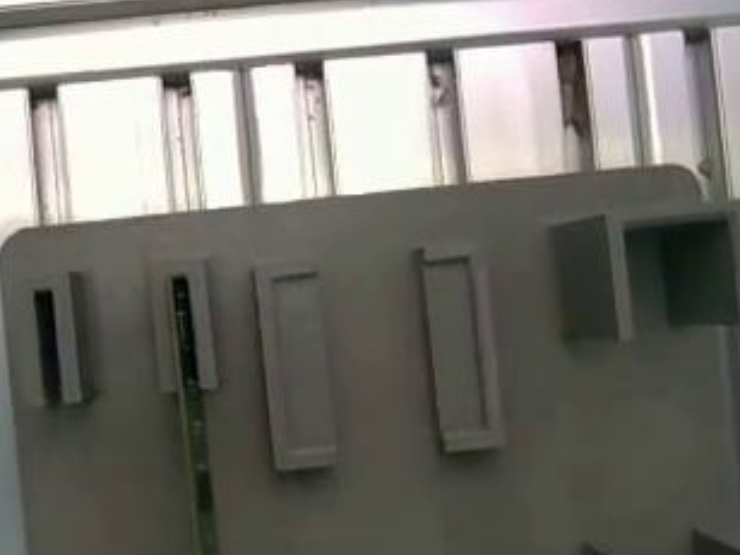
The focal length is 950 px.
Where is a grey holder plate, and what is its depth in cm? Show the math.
Position in the image: (421, 445)
Opposite edges: (32, 554), (739, 481)
Span in pixels = sqrt((739 - 32)^2 + (554 - 481)^2) = 711 px
Real span ≈ 20.7 cm
Depth = focal length * real span / span in pixels = 950 * 20.7 / 711 = 27.7 cm
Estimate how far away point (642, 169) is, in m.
0.281
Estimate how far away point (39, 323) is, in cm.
25.5
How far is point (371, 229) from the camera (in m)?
0.275
